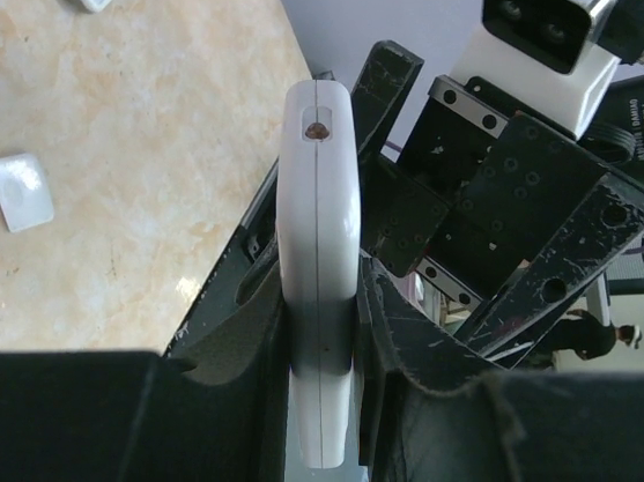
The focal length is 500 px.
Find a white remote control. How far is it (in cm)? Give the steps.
Position in the image: (319, 210)
Opposite edges: (281, 274), (357, 274)
Apparent size = 357 - 281 = 76 px
Real size ≈ 1.6 cm
Distance from the camera = focal length × real size / apparent size = 500 × 1.6 / 76 = 10.5 cm
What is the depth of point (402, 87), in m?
0.204
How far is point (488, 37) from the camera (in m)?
0.209
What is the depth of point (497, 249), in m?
0.217
